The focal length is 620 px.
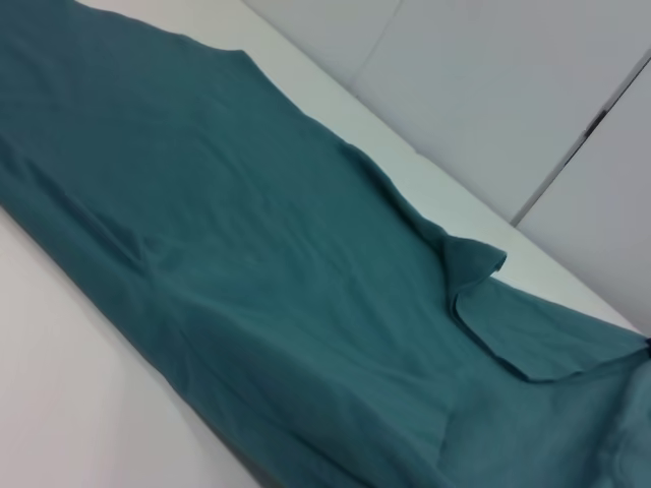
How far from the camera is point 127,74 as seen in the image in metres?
0.570

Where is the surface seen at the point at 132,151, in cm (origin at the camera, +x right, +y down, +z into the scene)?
(-13.7, -7.1, 45.7)

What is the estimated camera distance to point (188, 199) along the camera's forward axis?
0.444 meters

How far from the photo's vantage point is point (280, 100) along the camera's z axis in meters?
0.749

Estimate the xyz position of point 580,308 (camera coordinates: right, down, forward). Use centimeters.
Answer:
(31.9, 7.4, 76.5)

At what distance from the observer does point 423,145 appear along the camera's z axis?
1033mm

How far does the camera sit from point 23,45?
50.1 centimetres

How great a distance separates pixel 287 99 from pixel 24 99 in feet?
1.254

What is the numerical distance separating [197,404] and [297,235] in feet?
0.707

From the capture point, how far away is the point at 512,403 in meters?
0.454

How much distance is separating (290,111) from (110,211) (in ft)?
1.311

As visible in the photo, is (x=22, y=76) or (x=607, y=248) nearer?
(x=22, y=76)

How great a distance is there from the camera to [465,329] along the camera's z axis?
0.513m

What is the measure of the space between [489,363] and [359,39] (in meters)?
0.758

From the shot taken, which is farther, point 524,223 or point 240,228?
point 524,223

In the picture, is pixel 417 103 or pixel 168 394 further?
pixel 417 103

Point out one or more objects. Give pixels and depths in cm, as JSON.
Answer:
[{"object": "shirt", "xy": [255, 264], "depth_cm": 41.7}]

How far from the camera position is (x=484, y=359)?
0.487 metres
